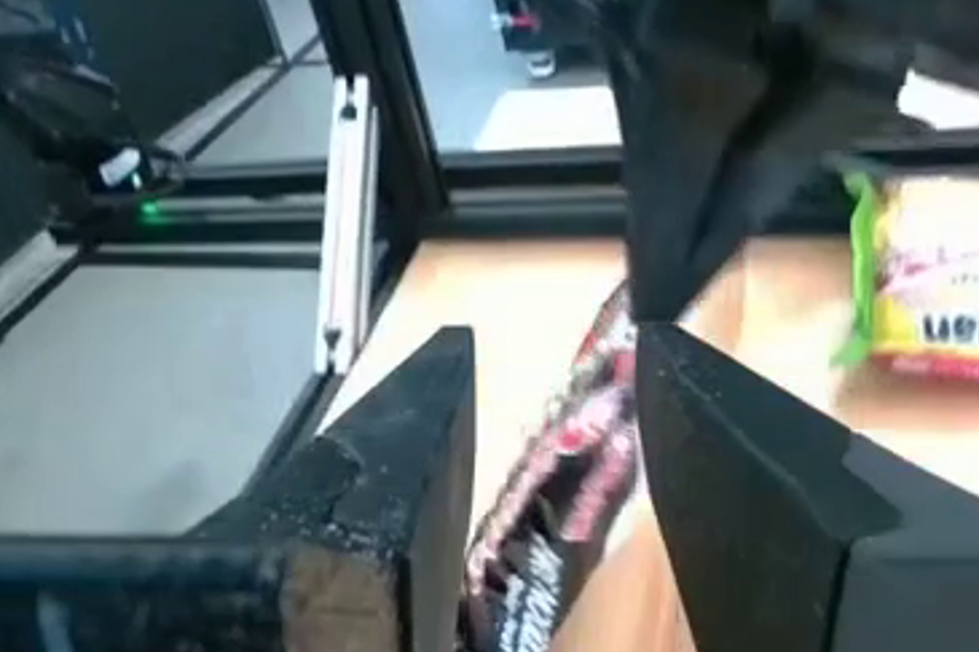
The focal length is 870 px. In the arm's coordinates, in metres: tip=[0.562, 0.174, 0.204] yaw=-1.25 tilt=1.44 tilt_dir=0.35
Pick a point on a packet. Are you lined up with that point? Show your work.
Packet: at (551, 500)
Spot straight below the gripper: below the image
Error right in the image ~ -0.018 m
Error up in the image ~ 0.092 m
Image right, in the arm's axes = (cos(yaw), sin(yaw)) = (cos(-1.25), sin(-1.25)) = (0.315, -0.949)
Image up, in the arm's axes = (-sin(yaw), cos(yaw)) = (0.949, 0.315)
Move = error right * image right + error up * image up = -0.018 * (0.315, -0.949) + 0.092 * (0.949, 0.315) = (0.082, 0.046) m
New position = tip + move = (0.562, 0.174) + (0.082, 0.046) = (0.644, 0.220) m
Distance to move = sqrt(0.082**2 + 0.046**2) = 0.094 m
Lined up (within 0.02 m)? 0.094 >= 0.02, so no
